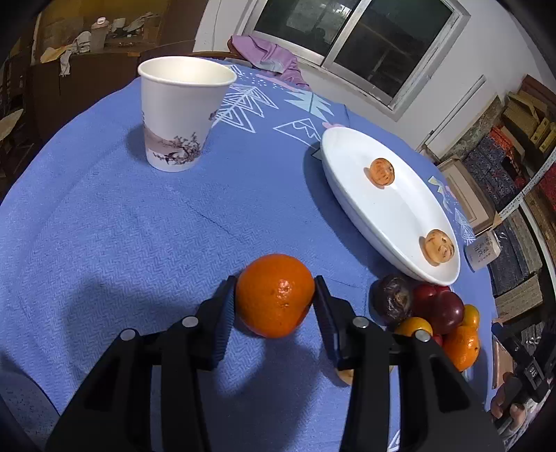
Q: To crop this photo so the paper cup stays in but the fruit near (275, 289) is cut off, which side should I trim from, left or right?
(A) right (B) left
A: A
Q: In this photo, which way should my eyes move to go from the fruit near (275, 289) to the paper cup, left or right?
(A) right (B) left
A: B
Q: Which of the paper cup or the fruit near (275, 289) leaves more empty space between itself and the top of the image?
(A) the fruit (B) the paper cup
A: A
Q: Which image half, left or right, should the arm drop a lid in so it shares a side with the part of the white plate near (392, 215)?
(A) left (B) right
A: B
